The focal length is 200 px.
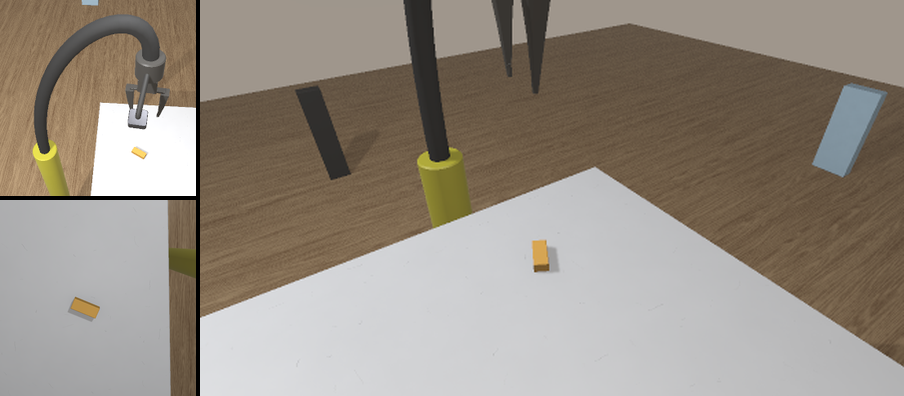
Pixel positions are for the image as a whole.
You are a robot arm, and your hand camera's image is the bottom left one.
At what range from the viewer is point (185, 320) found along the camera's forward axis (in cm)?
139.0

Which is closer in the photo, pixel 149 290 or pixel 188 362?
pixel 149 290

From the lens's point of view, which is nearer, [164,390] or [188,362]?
[164,390]

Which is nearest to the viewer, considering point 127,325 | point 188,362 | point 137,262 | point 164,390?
point 137,262

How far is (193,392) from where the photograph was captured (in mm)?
1538

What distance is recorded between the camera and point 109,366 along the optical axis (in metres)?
0.428

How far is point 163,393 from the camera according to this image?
44.5cm

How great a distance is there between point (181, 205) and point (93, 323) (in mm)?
1113

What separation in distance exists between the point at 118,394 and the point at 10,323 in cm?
27.8

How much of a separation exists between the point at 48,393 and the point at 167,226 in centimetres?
41.9

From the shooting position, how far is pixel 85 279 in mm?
380

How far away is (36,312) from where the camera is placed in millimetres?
398

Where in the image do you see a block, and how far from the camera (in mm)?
[85,307], 379 mm

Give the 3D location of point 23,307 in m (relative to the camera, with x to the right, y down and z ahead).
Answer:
(-0.148, 0.019, 0.395)

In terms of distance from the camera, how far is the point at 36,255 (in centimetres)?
36.9

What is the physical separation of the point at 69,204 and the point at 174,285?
44.37 inches

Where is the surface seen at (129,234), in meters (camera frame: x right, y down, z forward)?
(0.056, -0.112, 0.359)

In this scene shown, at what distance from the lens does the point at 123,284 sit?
38.2cm
